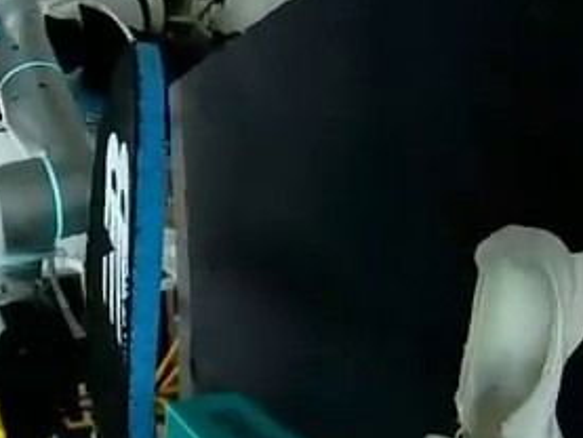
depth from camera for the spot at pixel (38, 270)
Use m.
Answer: 0.420
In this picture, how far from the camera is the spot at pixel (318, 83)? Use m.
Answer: 0.592
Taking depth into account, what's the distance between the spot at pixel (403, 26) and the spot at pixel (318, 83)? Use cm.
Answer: 16.3
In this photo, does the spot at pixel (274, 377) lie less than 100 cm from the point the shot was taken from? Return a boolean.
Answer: True
